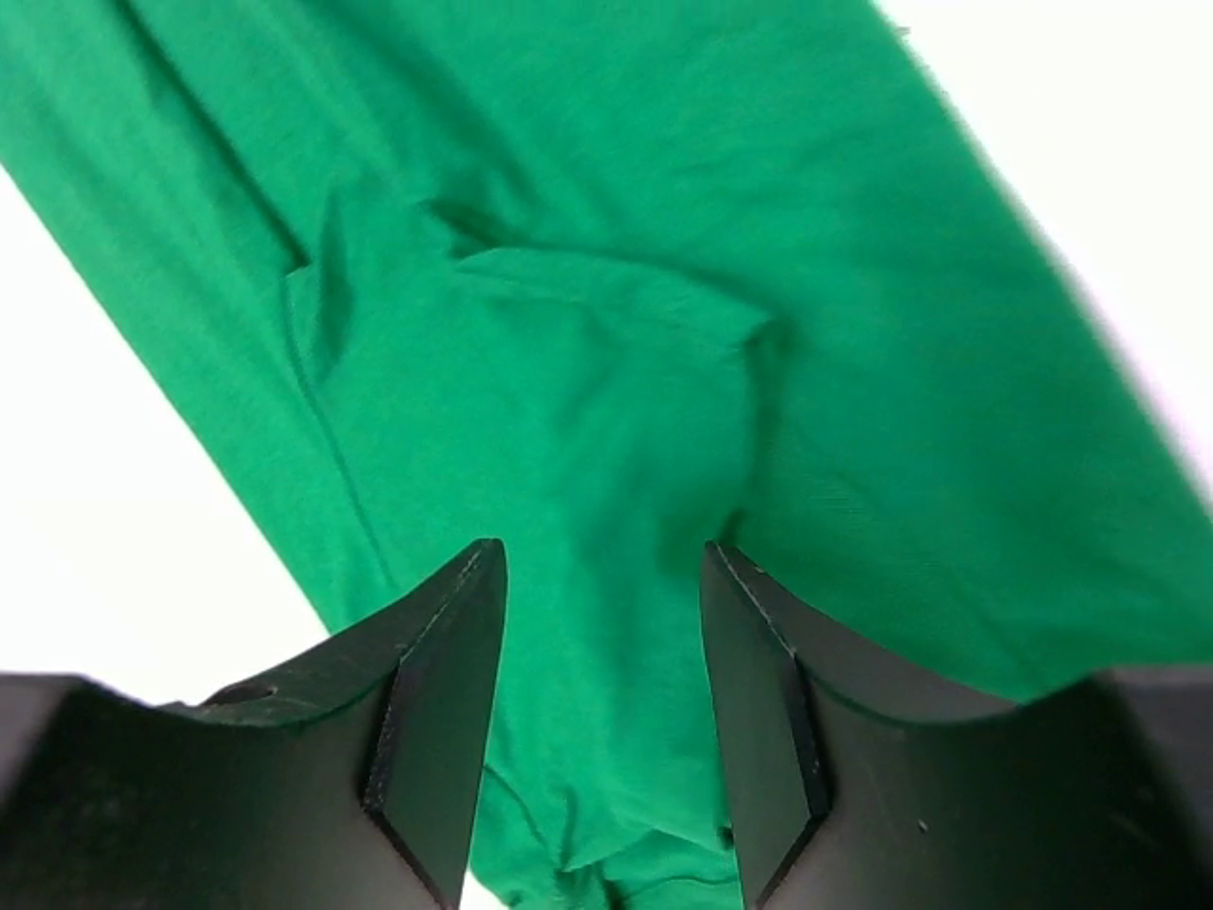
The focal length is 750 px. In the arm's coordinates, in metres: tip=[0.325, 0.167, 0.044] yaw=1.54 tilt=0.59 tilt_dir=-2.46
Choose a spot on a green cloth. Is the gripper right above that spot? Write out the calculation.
Green cloth: pixel (603, 285)
Going straight down, the gripper lands at: (655, 491)
Gap right in the image ≈ -0.008 m
Gap up in the image ≈ 0.050 m
Image right, in the arm's axes = (cos(yaw), sin(yaw)) = (cos(1.54), sin(1.54)) = (0.031, 1.000)
Image up, in the arm's axes = (-sin(yaw), cos(yaw)) = (-1.000, 0.031)
Move = gap right · image right + gap up · image up = -0.008 · (0.031, 1.000) + 0.050 · (-1.000, 0.031) = (-0.050, -0.006) m
New position = tip + move = (0.325, 0.167) + (-0.050, -0.006) = (0.275, 0.161) m
Length of the move = √((-0.050)² + (-0.006)²) = 0.050 m
Lined up (within 0.02 m)? 0.050 ≥ 0.02, so no
